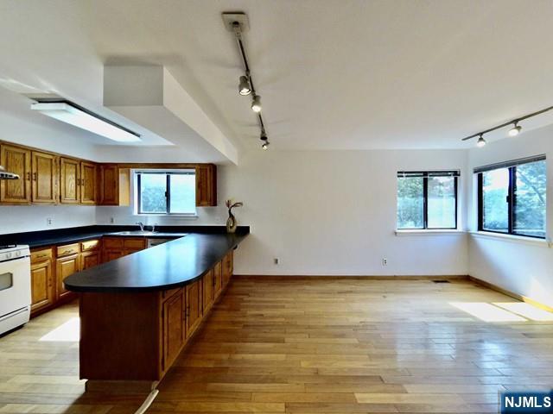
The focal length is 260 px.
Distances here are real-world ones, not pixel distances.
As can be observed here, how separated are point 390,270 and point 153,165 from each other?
472 cm

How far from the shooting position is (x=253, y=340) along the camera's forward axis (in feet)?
8.77

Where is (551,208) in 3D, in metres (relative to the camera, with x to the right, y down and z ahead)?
(3.49, 0.02, 3.34)

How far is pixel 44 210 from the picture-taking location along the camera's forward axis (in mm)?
3920

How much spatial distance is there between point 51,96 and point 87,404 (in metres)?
2.72

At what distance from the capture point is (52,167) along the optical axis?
375cm

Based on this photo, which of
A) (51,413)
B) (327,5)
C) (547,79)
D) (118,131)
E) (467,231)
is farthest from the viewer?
(467,231)

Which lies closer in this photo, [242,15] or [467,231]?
[242,15]

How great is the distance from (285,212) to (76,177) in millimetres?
3480

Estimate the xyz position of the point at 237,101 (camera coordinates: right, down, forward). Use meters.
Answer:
(-0.38, -1.03, 2.57)

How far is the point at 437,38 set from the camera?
5.41 feet

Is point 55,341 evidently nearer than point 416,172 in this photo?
Yes

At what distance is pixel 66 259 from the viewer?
358 cm

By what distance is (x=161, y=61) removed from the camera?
6.12 feet

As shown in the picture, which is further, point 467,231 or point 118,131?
point 467,231

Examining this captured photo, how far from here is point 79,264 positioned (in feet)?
12.6

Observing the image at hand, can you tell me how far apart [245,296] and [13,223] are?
3249 mm

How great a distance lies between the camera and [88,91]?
2.33 m

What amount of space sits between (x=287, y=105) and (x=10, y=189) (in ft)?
11.3

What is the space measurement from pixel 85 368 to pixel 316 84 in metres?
2.83

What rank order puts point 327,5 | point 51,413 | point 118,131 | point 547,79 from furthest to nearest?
1. point 118,131
2. point 547,79
3. point 51,413
4. point 327,5

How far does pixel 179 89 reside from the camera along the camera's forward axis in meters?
2.21

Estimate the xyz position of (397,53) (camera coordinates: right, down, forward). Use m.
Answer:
(0.83, -1.05, 1.79)
